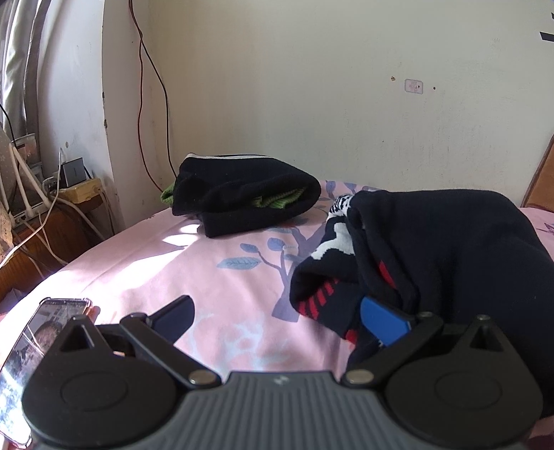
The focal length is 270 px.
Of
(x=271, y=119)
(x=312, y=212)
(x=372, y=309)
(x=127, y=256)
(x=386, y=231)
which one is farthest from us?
(x=271, y=119)

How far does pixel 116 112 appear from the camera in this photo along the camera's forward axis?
589 mm

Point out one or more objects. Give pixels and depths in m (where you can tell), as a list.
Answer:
- wooden side table (70,232): 0.449 m
- dark navy garment (445,247): 0.154 m
- pink floral bed sheet (203,269): 0.262 m
- phone (29,351)
- folded black garment (242,201): 0.345 m

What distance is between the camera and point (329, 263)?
17.4cm

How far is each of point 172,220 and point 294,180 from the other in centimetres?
19.7

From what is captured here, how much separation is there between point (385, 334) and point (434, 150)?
42.8 centimetres

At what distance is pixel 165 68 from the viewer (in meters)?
0.58

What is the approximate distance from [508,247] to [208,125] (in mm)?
619

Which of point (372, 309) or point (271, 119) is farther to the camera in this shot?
point (271, 119)

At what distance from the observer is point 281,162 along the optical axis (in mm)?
427

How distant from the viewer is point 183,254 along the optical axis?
0.29m

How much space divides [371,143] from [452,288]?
0.37 m

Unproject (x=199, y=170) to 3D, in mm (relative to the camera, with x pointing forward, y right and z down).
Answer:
(412, -126, -89)

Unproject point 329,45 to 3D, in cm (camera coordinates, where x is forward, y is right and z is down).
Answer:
(40.2, 9.6, -33.4)

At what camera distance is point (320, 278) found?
177 millimetres

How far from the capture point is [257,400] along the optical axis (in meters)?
0.05

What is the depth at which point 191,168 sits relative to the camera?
41.7cm

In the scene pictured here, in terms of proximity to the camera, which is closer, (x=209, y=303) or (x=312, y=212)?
(x=209, y=303)
